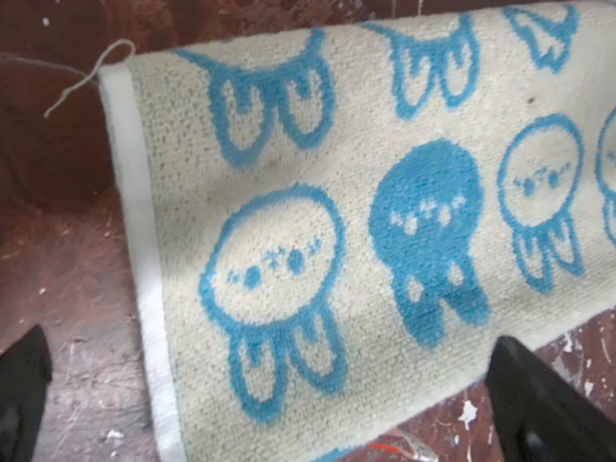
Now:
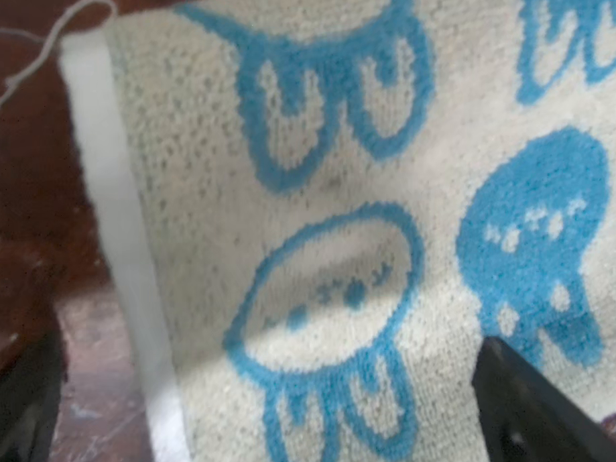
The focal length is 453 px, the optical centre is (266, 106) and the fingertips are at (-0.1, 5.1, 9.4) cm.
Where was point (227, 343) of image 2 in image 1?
[201, 289]
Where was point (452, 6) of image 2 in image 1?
[345, 51]
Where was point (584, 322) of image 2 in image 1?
[475, 294]
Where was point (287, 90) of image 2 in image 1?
[240, 98]
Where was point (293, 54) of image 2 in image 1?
[243, 77]
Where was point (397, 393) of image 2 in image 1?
[330, 342]
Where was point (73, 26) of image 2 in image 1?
[108, 59]
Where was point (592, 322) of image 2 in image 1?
[481, 294]
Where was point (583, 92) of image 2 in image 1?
[446, 113]
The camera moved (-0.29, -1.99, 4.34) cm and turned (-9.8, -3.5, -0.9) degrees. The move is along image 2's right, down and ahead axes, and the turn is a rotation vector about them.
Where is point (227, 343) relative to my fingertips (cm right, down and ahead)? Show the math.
Match in image 1: (201, 289)
Lens distortion: small
Corrected for the turn = (201, 289) rotated by (9.8, 3.5, 0.9) degrees = (230, 202)
Disparity in y = 202 − 343 = -141 px
Pixels from centre = 202 − 106 = 96 px
Depth = (focal length × move down − pixels from centre × move ahead) / disparity = (453 × (-1.99) − 96 × 4.34) / (-141) = (-901.47 − 416.64) / (-141) = -1318.11 / (-141) = 9.3 cm
Right of the camera ≈ -0.8 cm
Down from the camera ≈ 4.6 cm
From the fingertips = (right, down, depth) − fingertips = (-0.8, 4.6, 9.3) − (-0.1, 5.1, 9.4) = (-0.7, -0.5, -0.1) cm
If I closed now, would that point be between the fingertips? yes
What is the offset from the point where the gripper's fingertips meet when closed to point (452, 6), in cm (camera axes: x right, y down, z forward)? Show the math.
Match in image 1: (345, 51)
Lens distortion: small
Corrected for the turn = (345, 51) rotated by (9.8, 3.5, 0.9) degrees = (379, -30)
Disparity in x = 379 − 452 = -73 px
Pixels from centre = 379 − 266 = 113 px
Depth = (focal length × move right − pixels from centre × move ahead) / disparity = (453 × (-0.29) − 113 × 4.34) / (-73) = (-131.37 − 490.42) / (-73) = -621.79 / (-73) = 8.5 cm
Right of the camera = (x − centre x) × depth / focal length = (452 − 266) × 8.5 / 453 = 3.5 cm
Down from the camera = (y − centre y) × depth / focal length = (6 − 106) × 8.5 / 453 = -1.9 cm
From the fingertips = (right, down, depth) − fingertips = (3.5, -1.9, 8.5) − (-0.1, 5.1, 9.4) = (3.6, -7.0, -0.9) cm
If I closed now, would that point be between the fingertips? no
